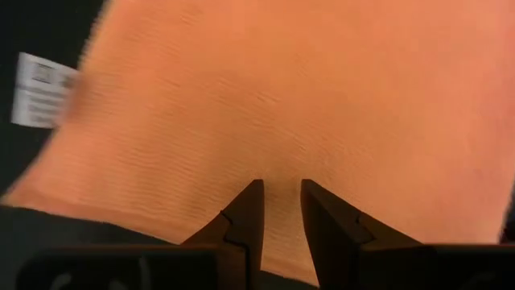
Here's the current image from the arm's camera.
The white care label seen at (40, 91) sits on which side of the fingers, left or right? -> left
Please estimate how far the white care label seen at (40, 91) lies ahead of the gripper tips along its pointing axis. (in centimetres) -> 0.9
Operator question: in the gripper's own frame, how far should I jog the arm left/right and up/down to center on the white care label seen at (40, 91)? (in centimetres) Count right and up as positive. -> (-9.9, 4.1)
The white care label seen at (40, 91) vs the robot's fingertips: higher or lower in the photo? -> higher
